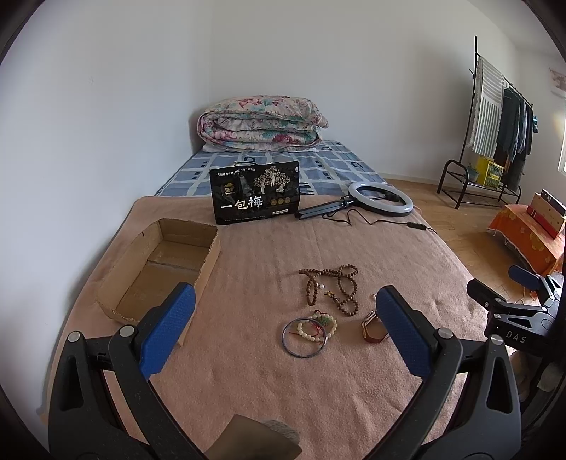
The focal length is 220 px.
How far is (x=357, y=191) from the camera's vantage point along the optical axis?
0.737 metres

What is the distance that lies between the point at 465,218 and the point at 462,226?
206mm

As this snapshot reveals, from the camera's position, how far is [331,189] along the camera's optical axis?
818 mm

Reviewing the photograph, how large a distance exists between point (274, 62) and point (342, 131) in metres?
0.789

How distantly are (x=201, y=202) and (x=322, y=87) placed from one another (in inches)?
54.88

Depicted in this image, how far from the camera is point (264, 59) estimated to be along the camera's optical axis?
1.296m

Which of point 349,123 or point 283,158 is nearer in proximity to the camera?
point 283,158

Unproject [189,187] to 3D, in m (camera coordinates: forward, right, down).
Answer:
(0.781, -0.363, -0.141)

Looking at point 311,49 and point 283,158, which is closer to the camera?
point 283,158

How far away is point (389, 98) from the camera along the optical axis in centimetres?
148.9

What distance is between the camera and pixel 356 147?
1.731 metres

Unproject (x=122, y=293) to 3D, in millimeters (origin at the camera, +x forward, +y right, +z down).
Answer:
(323, -313, 136)

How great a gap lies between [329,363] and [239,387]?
0.138 metres

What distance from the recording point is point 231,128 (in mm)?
1118

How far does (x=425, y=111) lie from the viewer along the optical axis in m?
1.529

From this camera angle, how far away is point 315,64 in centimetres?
133.8

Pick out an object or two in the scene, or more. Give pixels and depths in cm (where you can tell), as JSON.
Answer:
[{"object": "ring light", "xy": [380, 198]}, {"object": "thin blue bangle", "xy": [303, 336]}, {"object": "pink blanket", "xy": [248, 372], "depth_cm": 26.1}, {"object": "folded floral quilt", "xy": [262, 122], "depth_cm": 113.6}, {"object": "red-strapped watch", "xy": [371, 327], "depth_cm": 32.7}, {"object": "brown wooden bead necklace", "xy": [355, 286]}]

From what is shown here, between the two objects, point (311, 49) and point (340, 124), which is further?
point (340, 124)
